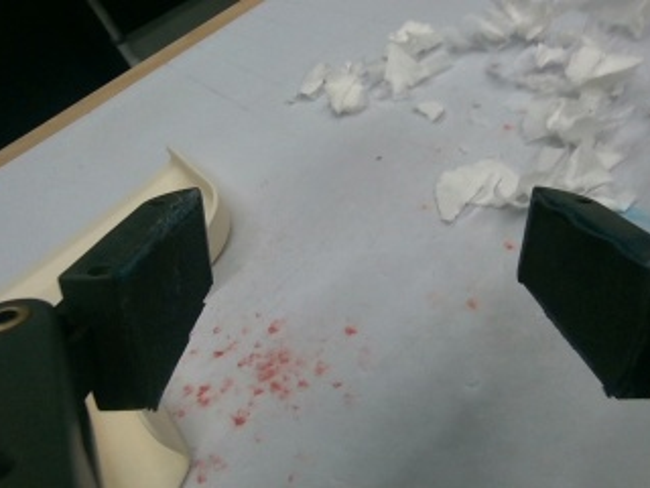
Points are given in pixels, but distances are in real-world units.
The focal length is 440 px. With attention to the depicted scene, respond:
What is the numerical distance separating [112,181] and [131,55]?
1.458m

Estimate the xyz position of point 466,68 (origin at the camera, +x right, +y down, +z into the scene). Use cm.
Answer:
(8.2, -10.1, 25.0)

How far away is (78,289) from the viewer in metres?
0.072

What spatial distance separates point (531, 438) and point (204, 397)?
114 mm

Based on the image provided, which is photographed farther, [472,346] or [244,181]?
[244,181]

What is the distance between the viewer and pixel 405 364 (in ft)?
0.495

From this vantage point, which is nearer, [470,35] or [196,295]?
[196,295]

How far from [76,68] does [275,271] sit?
1.648m

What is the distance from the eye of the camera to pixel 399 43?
286 mm

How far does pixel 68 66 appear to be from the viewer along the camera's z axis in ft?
4.908

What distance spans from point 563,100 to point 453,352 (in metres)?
0.134

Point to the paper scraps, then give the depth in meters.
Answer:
(563, 112), 0.191 meters

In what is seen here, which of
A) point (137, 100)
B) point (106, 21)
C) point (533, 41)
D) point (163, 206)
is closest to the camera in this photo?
point (163, 206)

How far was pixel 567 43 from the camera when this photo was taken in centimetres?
23.4

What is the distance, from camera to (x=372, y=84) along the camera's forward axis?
0.886 feet

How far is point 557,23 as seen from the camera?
25.0 centimetres

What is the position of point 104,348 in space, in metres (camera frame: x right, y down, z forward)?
(-0.037, 0.017, 0.075)

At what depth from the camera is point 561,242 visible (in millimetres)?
91
